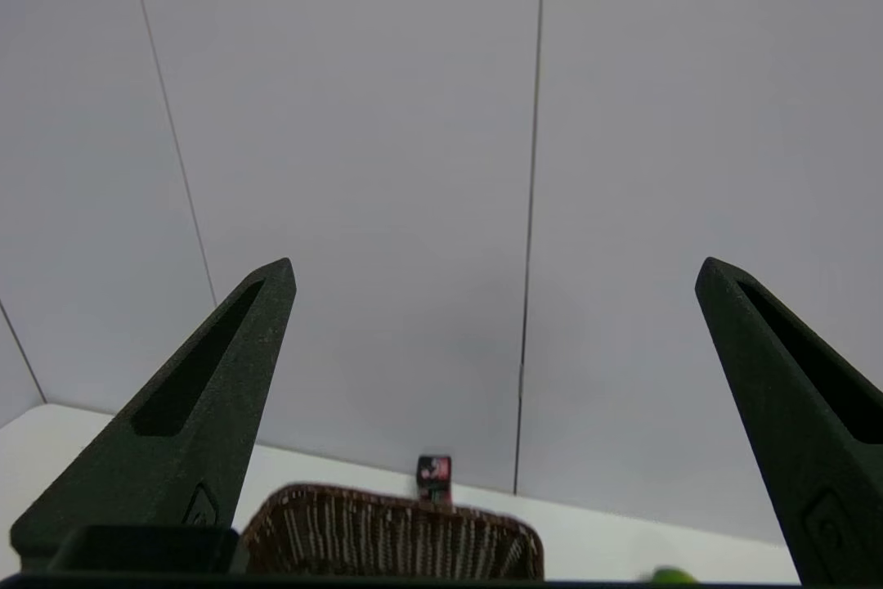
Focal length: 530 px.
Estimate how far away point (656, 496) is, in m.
0.623
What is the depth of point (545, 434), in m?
0.620
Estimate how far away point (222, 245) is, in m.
0.606
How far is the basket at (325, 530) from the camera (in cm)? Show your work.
True size ≈ 29.4 cm
Opposite edges: (247, 527), (538, 536)
Size in the image = sqrt((538 - 247)^2 + (536 - 527)^2) = 291 px
Distance from the camera = focal length * true size / size in the image = 530 * 29.4 / 291 = 53.5 cm
